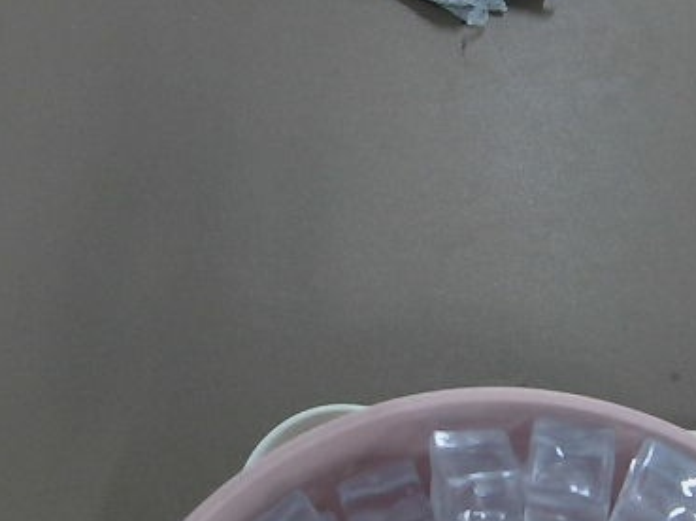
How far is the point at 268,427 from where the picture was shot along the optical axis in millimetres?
311

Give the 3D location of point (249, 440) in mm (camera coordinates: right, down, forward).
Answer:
(-34, 63, 309)

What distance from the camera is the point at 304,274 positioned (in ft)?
1.090

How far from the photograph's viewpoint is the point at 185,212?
0.344m

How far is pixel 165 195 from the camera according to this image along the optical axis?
1.140ft

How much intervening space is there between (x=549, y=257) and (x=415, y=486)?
0.140 meters

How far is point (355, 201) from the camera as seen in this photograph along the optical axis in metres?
0.343

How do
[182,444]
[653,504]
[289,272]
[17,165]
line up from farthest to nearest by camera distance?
[17,165]
[289,272]
[182,444]
[653,504]

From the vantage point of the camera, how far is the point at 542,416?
0.213 metres

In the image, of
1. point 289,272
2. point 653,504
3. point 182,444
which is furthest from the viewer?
point 289,272

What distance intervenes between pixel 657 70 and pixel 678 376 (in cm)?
13.1

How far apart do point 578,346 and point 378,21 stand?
163 millimetres

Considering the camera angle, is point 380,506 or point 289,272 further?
point 289,272

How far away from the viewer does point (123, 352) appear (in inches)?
12.74

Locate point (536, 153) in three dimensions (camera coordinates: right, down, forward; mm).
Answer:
(76, -43, 348)

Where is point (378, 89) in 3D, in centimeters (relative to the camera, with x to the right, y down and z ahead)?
(1.3, -7.1, 36.2)

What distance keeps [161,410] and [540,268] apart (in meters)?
0.149

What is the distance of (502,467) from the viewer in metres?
0.214

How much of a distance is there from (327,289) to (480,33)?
132 mm

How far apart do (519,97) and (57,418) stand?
0.715ft

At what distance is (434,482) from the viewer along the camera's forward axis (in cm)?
21.7

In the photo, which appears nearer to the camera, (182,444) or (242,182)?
(182,444)

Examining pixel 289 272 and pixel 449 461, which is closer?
pixel 449 461
